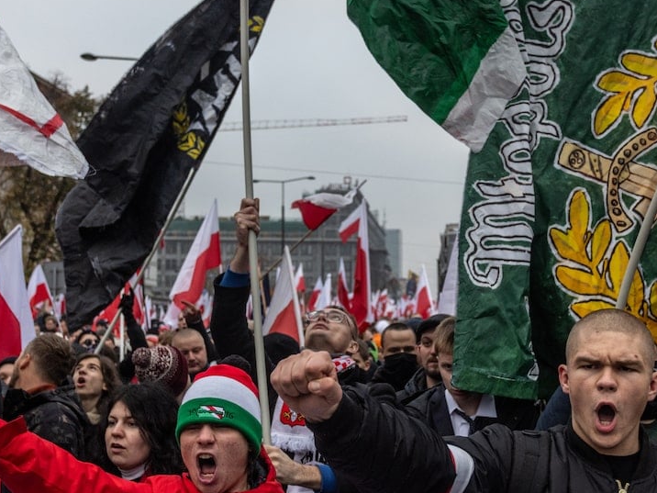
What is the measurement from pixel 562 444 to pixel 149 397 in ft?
6.03

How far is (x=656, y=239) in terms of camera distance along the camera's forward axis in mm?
4861

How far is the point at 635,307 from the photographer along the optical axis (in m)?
4.81

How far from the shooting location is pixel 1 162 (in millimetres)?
5179

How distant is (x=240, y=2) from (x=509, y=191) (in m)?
1.31

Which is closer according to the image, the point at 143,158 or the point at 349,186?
the point at 143,158

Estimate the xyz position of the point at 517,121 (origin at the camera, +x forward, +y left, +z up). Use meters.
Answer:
(4.66, -0.78, 0.52)

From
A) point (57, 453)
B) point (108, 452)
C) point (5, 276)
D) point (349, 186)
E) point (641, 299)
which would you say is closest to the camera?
point (57, 453)

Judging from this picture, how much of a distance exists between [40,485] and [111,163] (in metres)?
2.93

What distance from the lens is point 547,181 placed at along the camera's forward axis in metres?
4.80

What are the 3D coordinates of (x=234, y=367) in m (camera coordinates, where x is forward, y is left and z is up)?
(3.42, 0.29, -0.37)

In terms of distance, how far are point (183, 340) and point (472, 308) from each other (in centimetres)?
280

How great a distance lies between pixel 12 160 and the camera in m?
5.02

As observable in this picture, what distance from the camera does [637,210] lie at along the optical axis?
4.82 meters

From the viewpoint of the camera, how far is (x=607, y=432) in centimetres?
269

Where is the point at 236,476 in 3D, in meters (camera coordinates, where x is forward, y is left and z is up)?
(3.18, 0.26, -0.65)

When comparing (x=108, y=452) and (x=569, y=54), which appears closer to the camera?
(x=108, y=452)

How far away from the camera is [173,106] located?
18.1ft

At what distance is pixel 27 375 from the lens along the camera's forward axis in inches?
199

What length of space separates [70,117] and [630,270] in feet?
106

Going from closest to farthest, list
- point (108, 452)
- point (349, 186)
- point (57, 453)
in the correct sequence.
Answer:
1. point (57, 453)
2. point (108, 452)
3. point (349, 186)

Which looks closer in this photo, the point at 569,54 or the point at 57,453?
the point at 57,453

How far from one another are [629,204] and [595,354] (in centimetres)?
223
